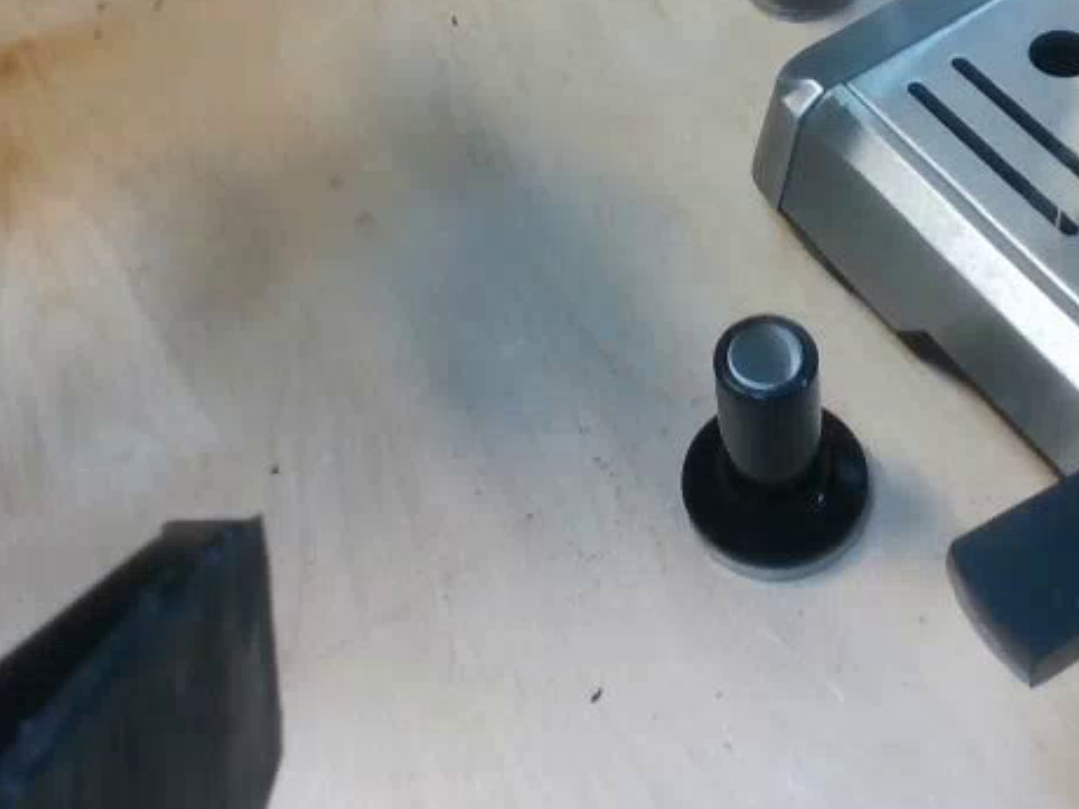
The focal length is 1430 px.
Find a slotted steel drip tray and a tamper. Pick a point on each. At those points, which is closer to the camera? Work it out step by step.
Slotted steel drip tray: pixel (1007, 127), depth ≈ 38.5 cm
Tamper: pixel (775, 446), depth ≈ 34.7 cm
Depths: 34.7 < 38.5
Answer: tamper
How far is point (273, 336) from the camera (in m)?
0.44
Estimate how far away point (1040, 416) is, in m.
0.36
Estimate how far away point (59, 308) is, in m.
0.45
